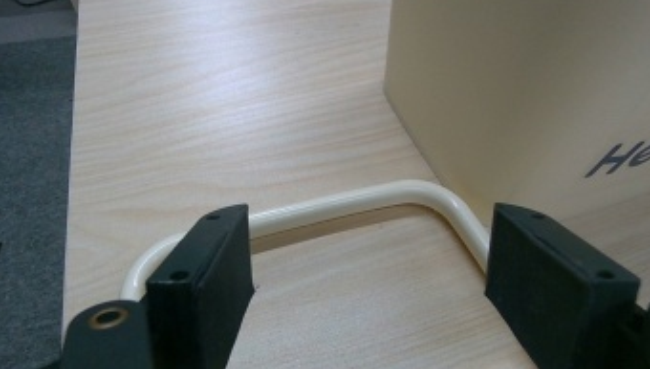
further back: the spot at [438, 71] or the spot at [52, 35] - The spot at [52, 35].
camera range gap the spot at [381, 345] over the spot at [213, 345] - 9.1 centimeters.
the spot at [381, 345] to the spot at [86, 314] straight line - 12.5 centimeters.
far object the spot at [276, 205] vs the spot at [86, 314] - The spot at [276, 205].
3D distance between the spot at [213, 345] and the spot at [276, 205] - 13.7 centimeters.
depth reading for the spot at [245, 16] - 33.4 centimeters.
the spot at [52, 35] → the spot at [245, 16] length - 149.0 centimeters.
